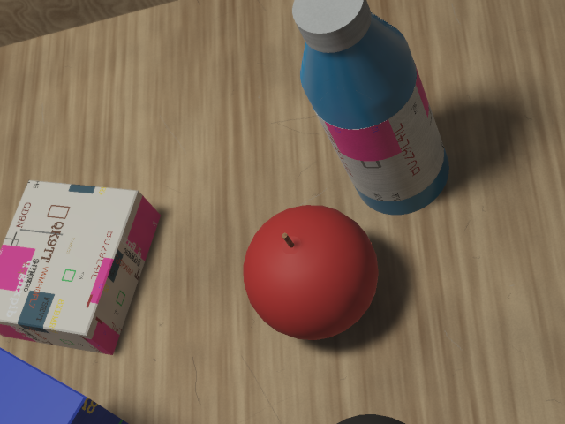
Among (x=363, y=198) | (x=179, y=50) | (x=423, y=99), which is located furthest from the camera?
(x=179, y=50)

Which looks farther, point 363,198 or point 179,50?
point 179,50

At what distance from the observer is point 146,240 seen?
54.6 centimetres

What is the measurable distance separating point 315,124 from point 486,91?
94mm

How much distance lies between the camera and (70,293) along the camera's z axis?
51.5 centimetres

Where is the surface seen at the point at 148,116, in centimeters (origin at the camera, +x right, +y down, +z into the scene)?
(-7.9, -5.7, 59.5)

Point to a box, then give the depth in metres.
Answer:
[73, 264], 0.523 metres

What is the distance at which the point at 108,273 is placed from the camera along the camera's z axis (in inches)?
20.24

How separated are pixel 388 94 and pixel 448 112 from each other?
11.1 cm

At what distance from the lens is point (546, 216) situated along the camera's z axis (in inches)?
19.08

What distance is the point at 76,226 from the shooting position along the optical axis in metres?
0.534

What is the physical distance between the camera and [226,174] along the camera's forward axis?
0.557 metres

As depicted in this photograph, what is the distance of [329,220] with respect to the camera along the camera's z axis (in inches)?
18.10

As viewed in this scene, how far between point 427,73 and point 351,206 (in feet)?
0.286

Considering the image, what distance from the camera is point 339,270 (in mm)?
449

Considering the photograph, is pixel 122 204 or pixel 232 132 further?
pixel 232 132

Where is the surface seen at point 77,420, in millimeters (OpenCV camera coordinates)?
(-82, 83, 402)

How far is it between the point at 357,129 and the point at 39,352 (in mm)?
222
